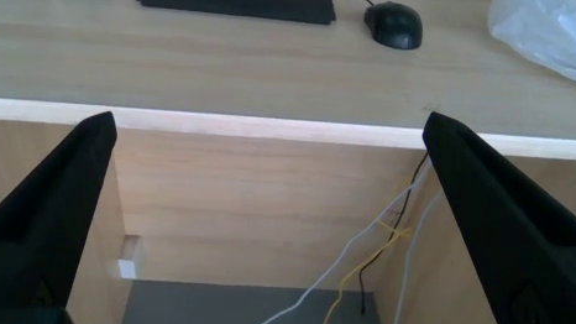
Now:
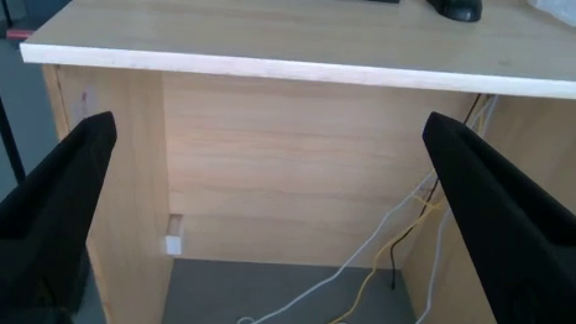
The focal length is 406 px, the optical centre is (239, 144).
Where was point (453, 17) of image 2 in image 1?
[387, 44]
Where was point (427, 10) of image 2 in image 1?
[361, 34]
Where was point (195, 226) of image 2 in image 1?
[151, 248]
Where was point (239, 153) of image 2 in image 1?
[192, 173]
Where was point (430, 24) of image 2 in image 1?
[362, 52]
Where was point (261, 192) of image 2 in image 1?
[219, 213]
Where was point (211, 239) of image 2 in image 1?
[171, 259]
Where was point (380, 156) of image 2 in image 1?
[344, 177]
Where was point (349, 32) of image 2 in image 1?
[251, 65]
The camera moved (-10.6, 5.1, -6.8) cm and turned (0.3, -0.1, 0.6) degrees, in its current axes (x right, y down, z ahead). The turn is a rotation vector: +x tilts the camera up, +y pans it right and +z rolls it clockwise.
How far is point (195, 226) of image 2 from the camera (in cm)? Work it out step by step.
In image 1: (151, 248)
Lens distortion: small
Corrected for the turn = (151, 248) rotated by (-0.3, 0.1, -0.6) degrees = (153, 251)
Shift in x = 153 − 195 = -42 px
Pixels from centre = 153 − 239 = -86 px
Depth = (focal length × move right − pixels from centre × move ahead) / shift = (406 × (-10.6) − (-86) × (-6.8)) / (-42) = (-4303.6 − 584.8) / (-42) = -4888.4 / (-42) = 116.4 cm
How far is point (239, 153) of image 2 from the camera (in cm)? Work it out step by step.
In image 1: (192, 173)
Lens distortion: small
Corrected for the turn = (192, 173) rotated by (-0.3, 0.1, -0.6) degrees = (193, 176)
Shift in x = 193 − 239 = -46 px
Pixels from centre = 193 − 239 = -46 px
Depth = (focal length × move right − pixels from centre × move ahead) / shift = (406 × (-10.6) − (-46) × (-6.8)) / (-46) = (-4303.6 − 312.8) / (-46) = -4616.4 / (-46) = 100.4 cm
